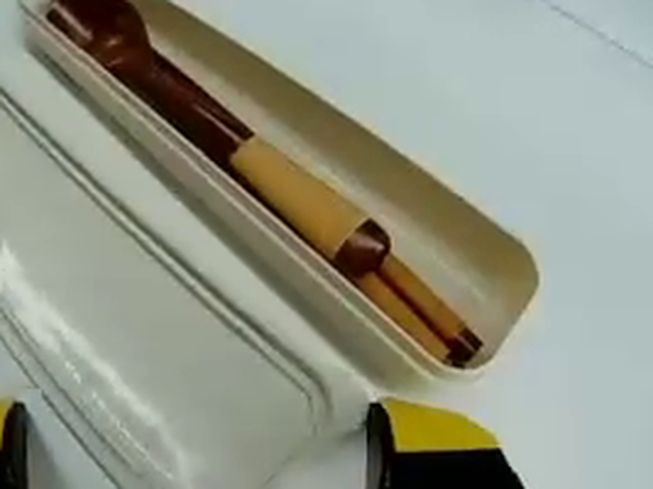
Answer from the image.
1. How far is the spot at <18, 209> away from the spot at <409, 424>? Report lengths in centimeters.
approx. 13.5 cm
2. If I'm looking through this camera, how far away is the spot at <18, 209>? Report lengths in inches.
approx. 5.8 in
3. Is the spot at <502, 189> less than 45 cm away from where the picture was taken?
yes
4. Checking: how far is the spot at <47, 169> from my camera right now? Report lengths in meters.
approx. 0.159 m
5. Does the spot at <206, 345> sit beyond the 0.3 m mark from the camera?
no
